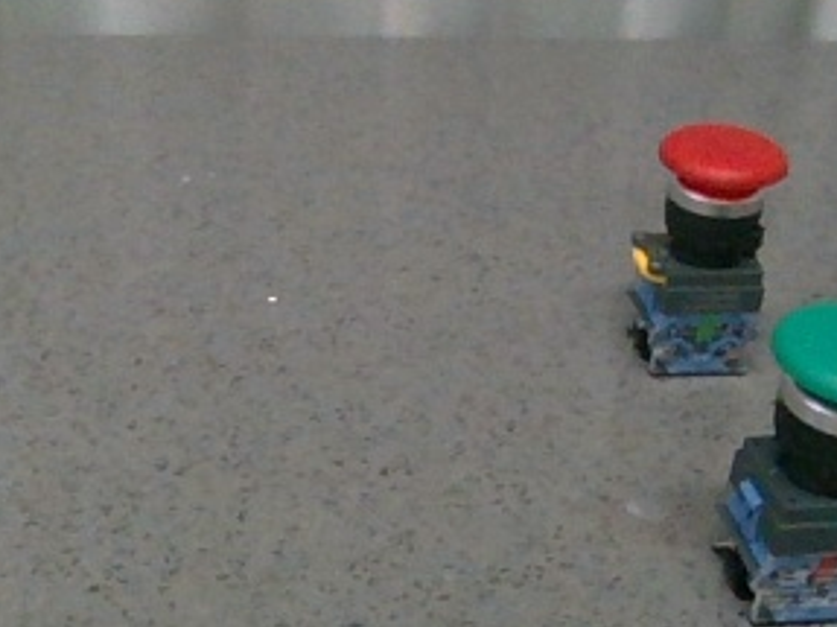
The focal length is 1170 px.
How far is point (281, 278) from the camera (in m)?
0.430
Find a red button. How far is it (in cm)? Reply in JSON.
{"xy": [721, 161], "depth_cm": 34.7}
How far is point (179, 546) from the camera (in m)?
0.308
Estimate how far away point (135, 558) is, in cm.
30.5
